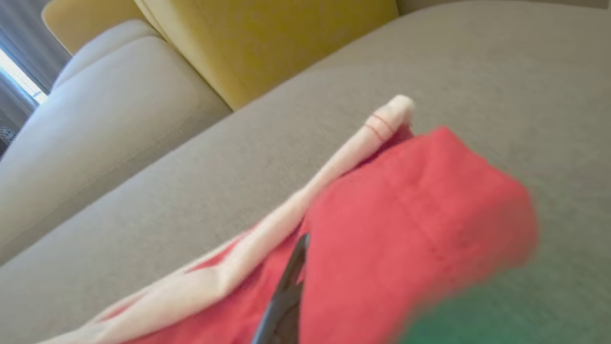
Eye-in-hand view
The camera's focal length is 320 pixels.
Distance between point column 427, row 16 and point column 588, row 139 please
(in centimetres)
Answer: Approximately 26.3 centimetres.
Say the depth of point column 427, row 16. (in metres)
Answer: It's roughly 0.364 metres from the lens.
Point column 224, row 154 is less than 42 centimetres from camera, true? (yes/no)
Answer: Yes.
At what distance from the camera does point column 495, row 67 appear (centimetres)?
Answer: It's roughly 22.2 centimetres from the lens.
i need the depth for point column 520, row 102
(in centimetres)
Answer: Somewhere near 18.5 centimetres.
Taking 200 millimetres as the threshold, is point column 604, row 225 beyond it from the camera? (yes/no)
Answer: No.
